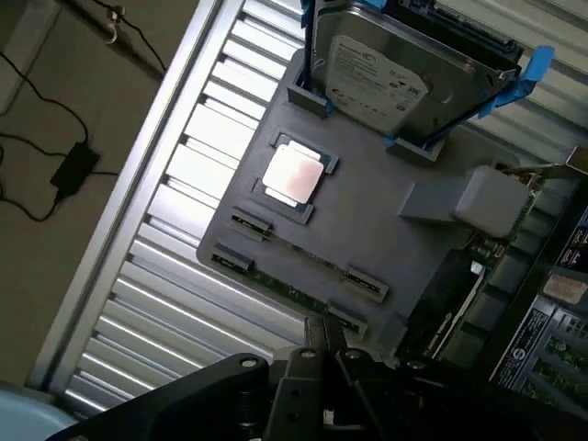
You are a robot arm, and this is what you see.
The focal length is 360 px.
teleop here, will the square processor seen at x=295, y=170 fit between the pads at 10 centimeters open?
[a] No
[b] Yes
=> b
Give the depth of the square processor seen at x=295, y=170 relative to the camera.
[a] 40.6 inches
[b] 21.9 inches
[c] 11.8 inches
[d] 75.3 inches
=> c
